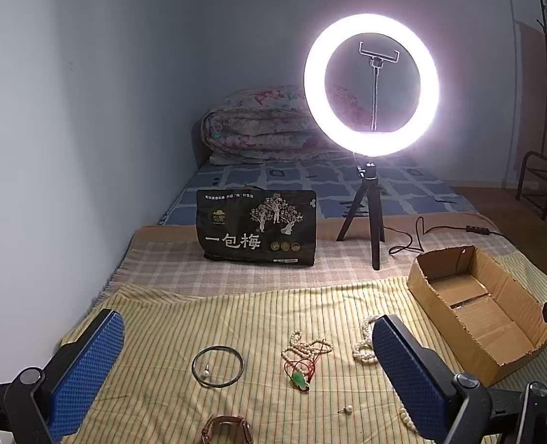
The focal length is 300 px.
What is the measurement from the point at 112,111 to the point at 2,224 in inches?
15.61

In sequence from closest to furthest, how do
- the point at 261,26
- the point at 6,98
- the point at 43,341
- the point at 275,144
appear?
the point at 6,98, the point at 43,341, the point at 275,144, the point at 261,26

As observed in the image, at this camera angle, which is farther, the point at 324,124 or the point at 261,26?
the point at 261,26

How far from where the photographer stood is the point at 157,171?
85.5cm

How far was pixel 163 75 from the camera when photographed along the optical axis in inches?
34.90

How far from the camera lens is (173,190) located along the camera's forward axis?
991 mm

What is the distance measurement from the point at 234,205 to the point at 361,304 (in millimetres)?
301

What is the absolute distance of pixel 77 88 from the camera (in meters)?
0.442

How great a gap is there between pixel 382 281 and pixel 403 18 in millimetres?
1744

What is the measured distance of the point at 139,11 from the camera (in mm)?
650

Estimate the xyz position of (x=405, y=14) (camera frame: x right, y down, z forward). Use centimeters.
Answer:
(84.8, -127.5, 140.6)

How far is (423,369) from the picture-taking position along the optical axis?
7.2 centimetres

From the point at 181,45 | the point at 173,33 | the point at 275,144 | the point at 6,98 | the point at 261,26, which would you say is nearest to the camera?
the point at 6,98

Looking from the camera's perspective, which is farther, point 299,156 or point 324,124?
point 299,156

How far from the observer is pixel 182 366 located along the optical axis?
37.3 centimetres

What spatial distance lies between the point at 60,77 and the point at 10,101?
13.8 centimetres

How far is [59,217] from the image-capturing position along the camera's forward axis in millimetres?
413

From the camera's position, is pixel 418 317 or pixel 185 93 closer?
pixel 418 317

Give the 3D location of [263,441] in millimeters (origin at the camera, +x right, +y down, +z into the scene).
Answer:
(-5, 252, 279)

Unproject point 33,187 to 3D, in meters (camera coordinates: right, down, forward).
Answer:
(-0.360, -0.056, 0.349)

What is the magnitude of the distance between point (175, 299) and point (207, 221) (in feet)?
0.564

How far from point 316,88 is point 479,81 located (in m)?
1.919

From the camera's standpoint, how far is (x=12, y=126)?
29.2 cm
